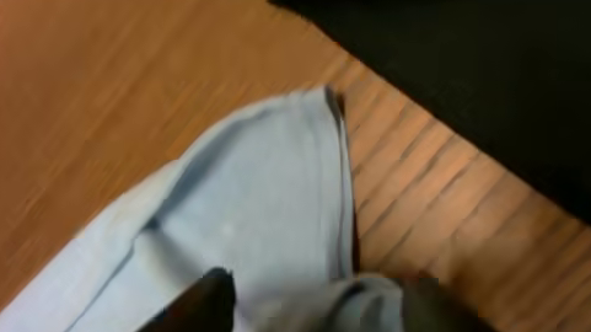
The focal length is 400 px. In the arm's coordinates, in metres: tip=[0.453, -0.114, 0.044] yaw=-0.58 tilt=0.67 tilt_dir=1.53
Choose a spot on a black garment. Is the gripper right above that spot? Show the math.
Black garment: at (532, 23)
Where the gripper would land: (374, 258)
Error right in the picture ≈ 0.056 m
Error up in the picture ≈ 0.079 m
Picture right, in the arm's axes = (cos(yaw), sin(yaw)) = (cos(-0.58), sin(-0.58)) = (0.836, -0.548)
Picture up, in the arm's axes = (-sin(yaw), cos(yaw)) = (0.548, 0.836)
Move = error right · picture right + error up · picture up = 0.056 · (0.836, -0.548) + 0.079 · (0.548, 0.836) = (0.090, 0.035) m
New position = tip + move = (0.453, -0.114) + (0.090, 0.035) = (0.543, -0.079) m
Length of the move = √(0.090² + 0.035²) = 0.097 m
Lined up (within 0.02 m)? 0.097 ≥ 0.02, so no
